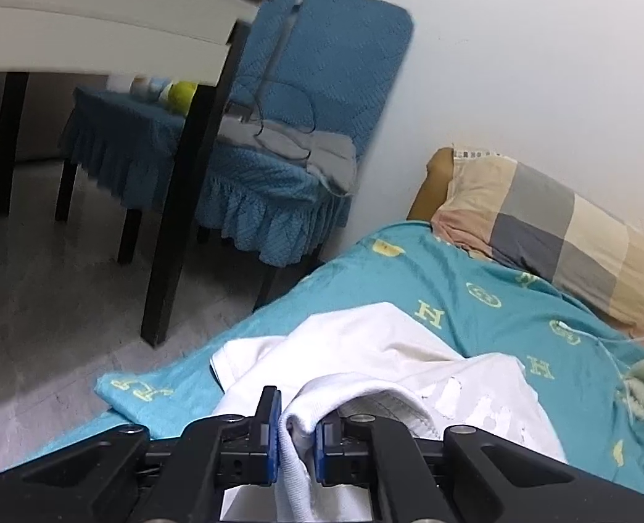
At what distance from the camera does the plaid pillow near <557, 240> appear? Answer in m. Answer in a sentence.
From the viewpoint of this photo, the plaid pillow near <557, 240> is 0.976 metres away.
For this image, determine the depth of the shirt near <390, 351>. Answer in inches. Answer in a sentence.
The depth of the shirt near <390, 351> is 16.5 inches.
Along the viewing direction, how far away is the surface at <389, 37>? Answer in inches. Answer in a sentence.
The camera sees the surface at <389, 37> at a depth of 50.0 inches.
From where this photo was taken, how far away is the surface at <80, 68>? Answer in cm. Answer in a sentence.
The surface at <80, 68> has a depth from the camera of 48.4 centimetres.
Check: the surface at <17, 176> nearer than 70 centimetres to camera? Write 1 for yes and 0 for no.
0
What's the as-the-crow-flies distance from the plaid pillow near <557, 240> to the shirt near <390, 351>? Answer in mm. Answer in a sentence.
From the plaid pillow near <557, 240> to the shirt near <390, 351> it is 752 millimetres.
